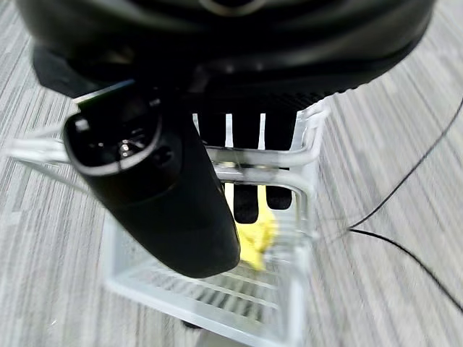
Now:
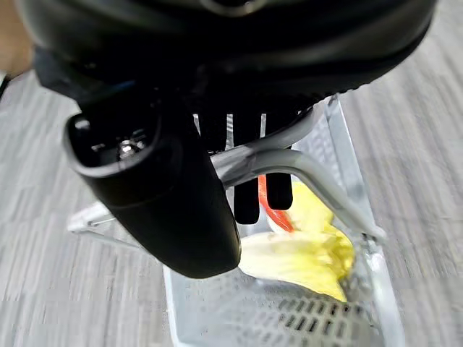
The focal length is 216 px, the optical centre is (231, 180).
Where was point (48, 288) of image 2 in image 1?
out of view
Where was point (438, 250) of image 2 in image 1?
[314, 256]
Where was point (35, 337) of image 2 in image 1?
out of view
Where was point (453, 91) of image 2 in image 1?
[335, 129]
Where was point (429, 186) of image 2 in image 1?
[312, 202]
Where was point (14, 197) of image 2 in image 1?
out of view
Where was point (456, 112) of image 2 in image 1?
[336, 146]
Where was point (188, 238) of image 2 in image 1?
on the gripper
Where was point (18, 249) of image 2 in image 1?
out of view
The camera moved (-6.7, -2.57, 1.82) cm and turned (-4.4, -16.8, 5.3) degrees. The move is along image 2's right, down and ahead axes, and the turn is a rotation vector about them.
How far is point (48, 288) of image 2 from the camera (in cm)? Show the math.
Same point in image 1: out of view, so can't triangulate
Depth ≈ 89.5 cm
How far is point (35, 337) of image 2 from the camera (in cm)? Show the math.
Same point in image 1: out of view, so can't triangulate
Depth ≈ 82.8 cm
